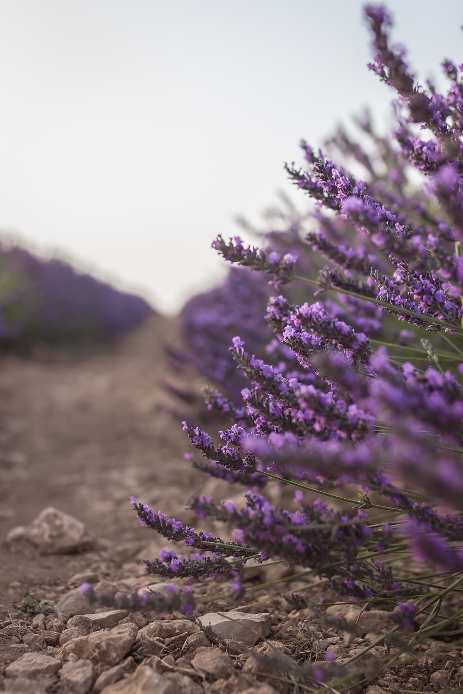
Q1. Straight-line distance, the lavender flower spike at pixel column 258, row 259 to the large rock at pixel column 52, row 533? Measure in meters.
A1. 0.426

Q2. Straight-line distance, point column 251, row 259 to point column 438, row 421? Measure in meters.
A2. 0.188

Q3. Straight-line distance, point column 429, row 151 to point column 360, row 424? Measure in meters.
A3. 0.219

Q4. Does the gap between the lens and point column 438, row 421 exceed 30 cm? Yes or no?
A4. yes

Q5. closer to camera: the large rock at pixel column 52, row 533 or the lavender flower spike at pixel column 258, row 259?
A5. lavender flower spike

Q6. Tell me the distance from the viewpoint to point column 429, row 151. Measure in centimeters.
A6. 54.5

